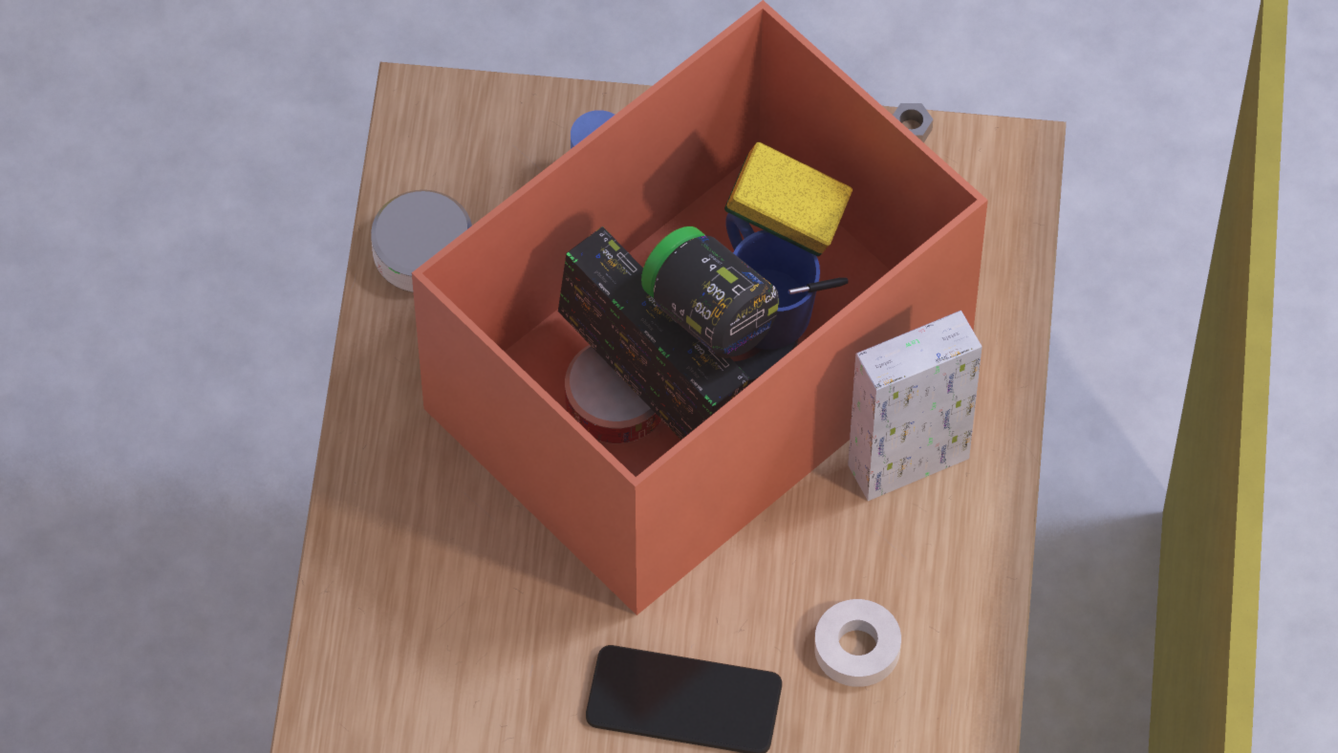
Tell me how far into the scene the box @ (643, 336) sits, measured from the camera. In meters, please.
From where the picture was taken, the box @ (643, 336) is about 3.86 m away.
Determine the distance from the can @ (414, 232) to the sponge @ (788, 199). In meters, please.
The real-world distance between the can @ (414, 232) and the sponge @ (788, 199) is approximately 0.33 m.
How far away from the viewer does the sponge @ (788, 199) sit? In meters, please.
From where the picture was taken, the sponge @ (788, 199) is about 3.91 m away.
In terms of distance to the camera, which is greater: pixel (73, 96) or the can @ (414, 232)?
Between pixel (73, 96) and the can @ (414, 232), the more distant from the lens is pixel (73, 96).
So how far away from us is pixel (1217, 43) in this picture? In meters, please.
The camera's distance to pixel (1217, 43) comes out to 5.00 m.
